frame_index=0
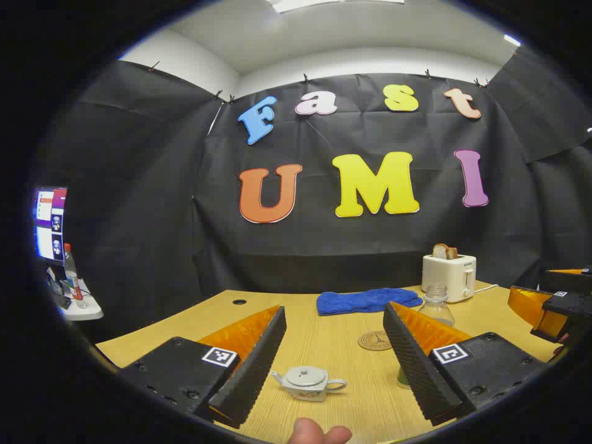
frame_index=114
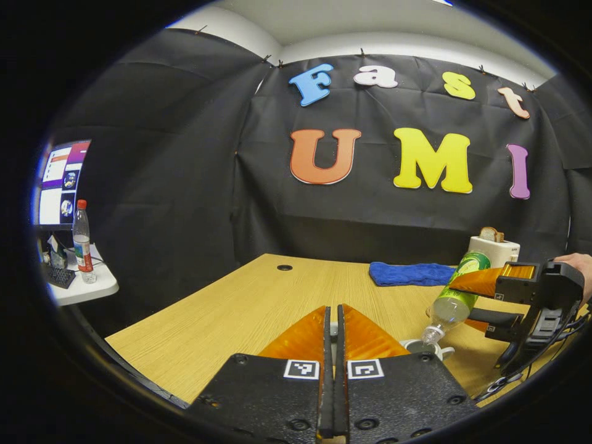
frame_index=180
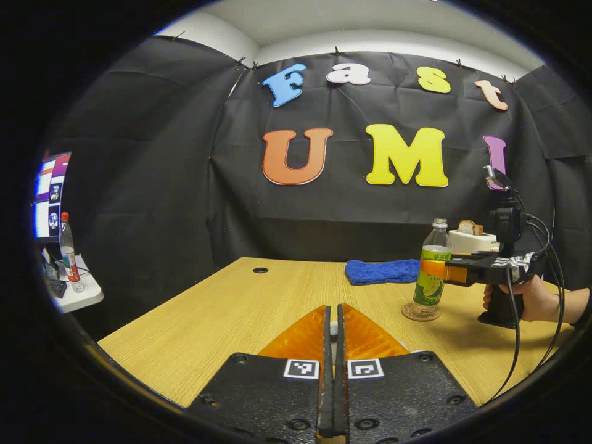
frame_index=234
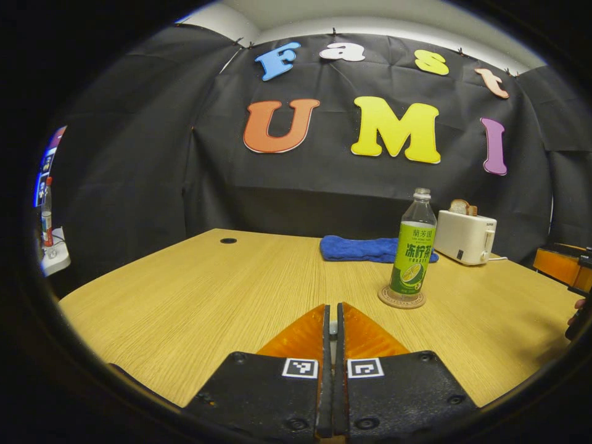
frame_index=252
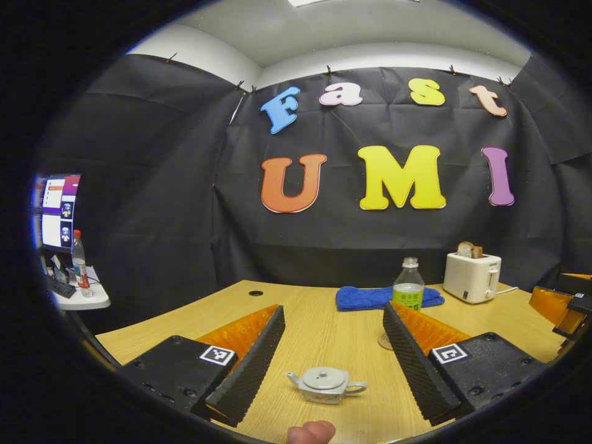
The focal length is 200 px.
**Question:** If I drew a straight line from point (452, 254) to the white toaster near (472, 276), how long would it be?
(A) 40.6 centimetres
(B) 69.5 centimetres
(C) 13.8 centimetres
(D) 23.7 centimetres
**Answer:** (C)

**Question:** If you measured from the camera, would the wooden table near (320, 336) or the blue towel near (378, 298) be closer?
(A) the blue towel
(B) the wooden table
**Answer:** (B)

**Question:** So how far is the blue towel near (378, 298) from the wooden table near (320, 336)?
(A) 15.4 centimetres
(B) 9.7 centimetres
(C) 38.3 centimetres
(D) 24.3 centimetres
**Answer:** (D)

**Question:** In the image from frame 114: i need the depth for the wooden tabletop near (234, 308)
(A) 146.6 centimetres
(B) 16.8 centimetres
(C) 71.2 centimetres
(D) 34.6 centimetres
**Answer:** (D)

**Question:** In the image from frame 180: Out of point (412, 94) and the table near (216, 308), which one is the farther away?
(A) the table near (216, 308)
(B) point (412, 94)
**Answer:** (B)

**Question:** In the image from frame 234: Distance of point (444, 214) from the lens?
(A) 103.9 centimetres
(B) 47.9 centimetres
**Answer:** (B)

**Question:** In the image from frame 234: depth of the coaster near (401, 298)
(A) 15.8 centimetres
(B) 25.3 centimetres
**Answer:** (B)

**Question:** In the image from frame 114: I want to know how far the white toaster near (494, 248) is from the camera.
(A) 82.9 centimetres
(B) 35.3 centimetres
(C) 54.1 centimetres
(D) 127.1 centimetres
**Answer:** (B)

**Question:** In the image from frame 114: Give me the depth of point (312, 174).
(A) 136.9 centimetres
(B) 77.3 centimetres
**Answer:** (B)

